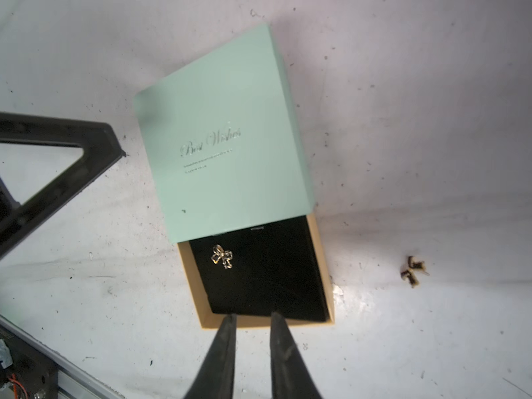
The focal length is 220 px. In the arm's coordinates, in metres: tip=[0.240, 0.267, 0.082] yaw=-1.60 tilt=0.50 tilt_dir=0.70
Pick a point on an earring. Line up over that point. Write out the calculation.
Earring: at (221, 254)
Going straight down, the gripper lands at: (282, 280)
Gap right in the image ≈ -0.042 m
Gap up in the image ≈ 0.011 m
Image right, in the arm's axes = (cos(yaw), sin(yaw)) = (cos(-1.60), sin(-1.60)) = (-0.029, -1.000)
Image up, in the arm's axes = (-sin(yaw), cos(yaw)) = (1.000, -0.029)
Move = gap right × image right + gap up × image up = -0.042 × (-0.029, -1.000) + 0.011 × (1.000, -0.029) = (0.012, 0.042) m
New position = tip + move = (0.240, 0.267) + (0.012, 0.042) = (0.252, 0.309) m
Length of the move = √(0.012² + 0.042²) = 0.044 m
Lined up to begin with (within 0.02 m)? 0.044 ≥ 0.02, so no
